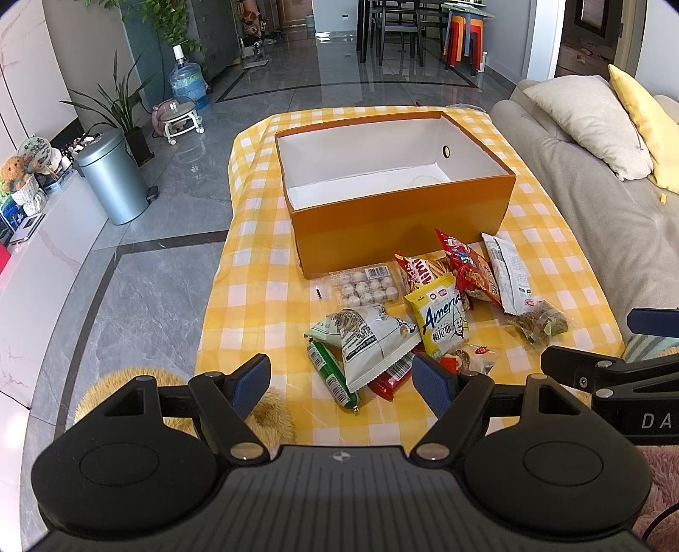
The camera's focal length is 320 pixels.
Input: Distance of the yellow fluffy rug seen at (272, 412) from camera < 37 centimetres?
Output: yes
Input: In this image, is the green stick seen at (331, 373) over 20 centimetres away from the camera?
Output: yes
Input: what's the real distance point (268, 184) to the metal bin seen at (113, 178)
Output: My estimate is 100.6 centimetres.
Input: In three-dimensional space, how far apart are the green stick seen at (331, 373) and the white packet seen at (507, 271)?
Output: About 26.2 centimetres, straight-line.
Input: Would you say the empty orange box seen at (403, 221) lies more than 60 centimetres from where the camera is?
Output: no
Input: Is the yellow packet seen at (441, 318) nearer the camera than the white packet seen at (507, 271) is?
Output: yes
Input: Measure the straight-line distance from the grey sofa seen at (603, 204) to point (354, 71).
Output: Estimated: 249.6 centimetres.
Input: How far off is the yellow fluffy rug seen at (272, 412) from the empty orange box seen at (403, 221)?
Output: They're about 25.7 centimetres apart.
